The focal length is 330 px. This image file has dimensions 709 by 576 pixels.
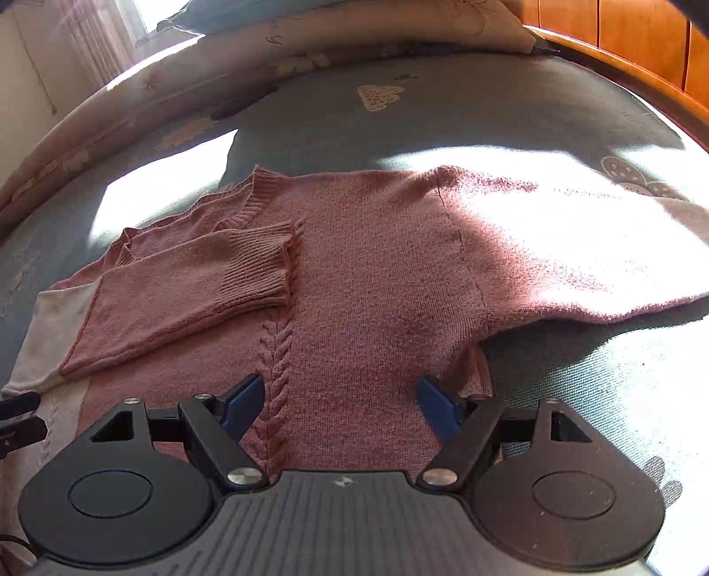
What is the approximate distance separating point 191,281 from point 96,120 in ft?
2.79

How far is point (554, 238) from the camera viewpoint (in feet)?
0.62

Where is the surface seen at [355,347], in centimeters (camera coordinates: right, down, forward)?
(0.6, 2.3, 17.2)

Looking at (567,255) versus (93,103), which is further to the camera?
(93,103)

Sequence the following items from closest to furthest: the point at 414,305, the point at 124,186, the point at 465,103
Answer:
the point at 414,305
the point at 465,103
the point at 124,186

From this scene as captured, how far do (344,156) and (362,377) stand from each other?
0.24m

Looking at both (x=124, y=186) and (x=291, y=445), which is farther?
(x=124, y=186)

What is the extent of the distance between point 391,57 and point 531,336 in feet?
2.39

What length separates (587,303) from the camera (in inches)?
5.91

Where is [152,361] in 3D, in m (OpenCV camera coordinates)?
(-0.135, 0.040, 0.203)

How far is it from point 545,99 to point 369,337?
446mm

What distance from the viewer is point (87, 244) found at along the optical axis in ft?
1.20

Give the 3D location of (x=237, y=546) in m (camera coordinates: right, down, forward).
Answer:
(-0.016, 0.037, 0.039)

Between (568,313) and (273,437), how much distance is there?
0.17m

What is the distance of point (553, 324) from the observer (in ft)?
0.51

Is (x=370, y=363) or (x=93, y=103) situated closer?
(x=370, y=363)

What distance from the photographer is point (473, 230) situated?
7.87 inches

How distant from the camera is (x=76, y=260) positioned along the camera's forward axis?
348mm

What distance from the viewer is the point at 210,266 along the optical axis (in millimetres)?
243

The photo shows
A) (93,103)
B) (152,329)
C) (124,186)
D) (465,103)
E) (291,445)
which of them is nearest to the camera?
(291,445)

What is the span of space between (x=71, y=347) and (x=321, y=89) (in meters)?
0.55

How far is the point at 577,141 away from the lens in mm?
266

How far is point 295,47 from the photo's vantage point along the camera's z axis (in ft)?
1.82
